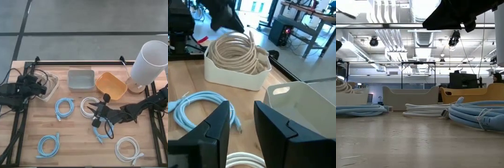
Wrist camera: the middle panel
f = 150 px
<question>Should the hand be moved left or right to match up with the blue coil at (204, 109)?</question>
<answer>left</answer>
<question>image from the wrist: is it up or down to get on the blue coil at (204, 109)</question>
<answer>down</answer>
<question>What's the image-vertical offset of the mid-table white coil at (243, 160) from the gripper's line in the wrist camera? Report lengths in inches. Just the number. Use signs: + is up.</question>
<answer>-6.9</answer>
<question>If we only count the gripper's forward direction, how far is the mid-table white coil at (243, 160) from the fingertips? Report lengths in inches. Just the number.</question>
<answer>4.5</answer>
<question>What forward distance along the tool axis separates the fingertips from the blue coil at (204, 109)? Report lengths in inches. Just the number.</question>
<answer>8.9</answer>
